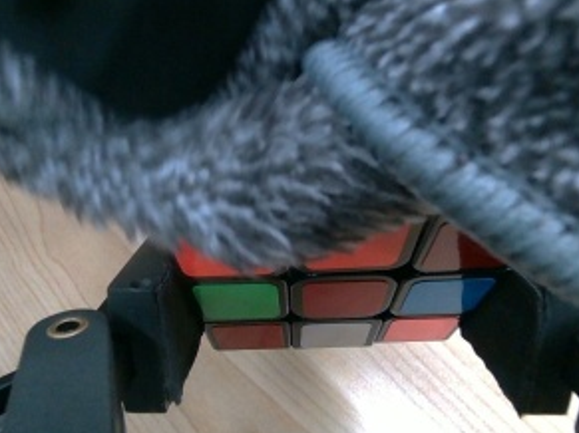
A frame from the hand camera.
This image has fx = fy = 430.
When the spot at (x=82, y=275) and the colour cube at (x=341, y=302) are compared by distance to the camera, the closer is the colour cube at (x=341, y=302).
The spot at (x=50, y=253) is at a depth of 158 mm.
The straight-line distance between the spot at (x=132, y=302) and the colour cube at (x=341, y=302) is 40 mm.
